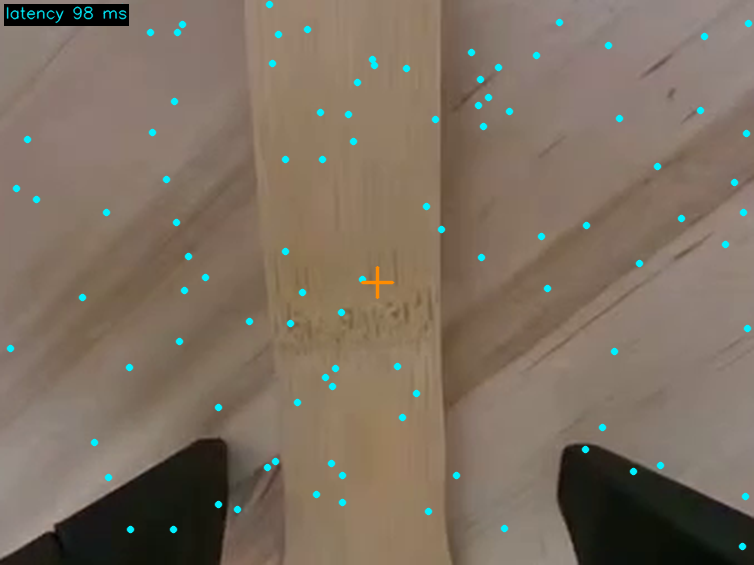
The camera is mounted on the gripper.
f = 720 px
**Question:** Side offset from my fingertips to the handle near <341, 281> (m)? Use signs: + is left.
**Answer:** +0.009

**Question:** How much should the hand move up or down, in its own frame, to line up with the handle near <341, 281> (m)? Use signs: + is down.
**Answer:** -0.033

